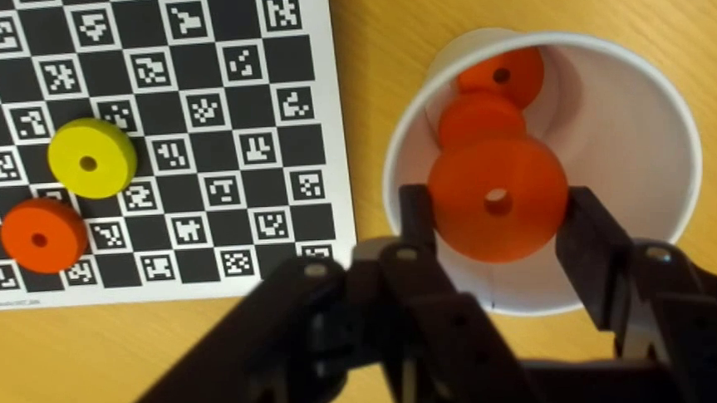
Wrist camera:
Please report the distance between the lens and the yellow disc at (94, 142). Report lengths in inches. Looks like 10.4 inches.
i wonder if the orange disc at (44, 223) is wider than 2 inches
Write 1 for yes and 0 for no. 0
